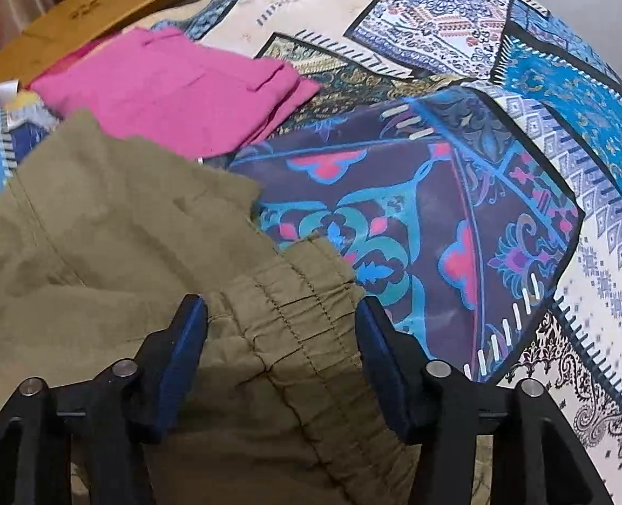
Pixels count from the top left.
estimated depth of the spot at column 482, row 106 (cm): 16.4
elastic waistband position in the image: column 300, row 298
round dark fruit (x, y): No round dark fruit in this image
